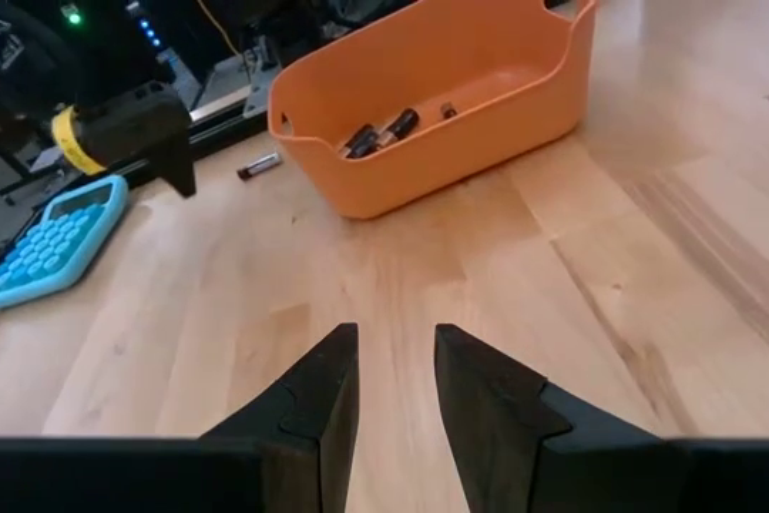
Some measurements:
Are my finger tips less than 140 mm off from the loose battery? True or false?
False
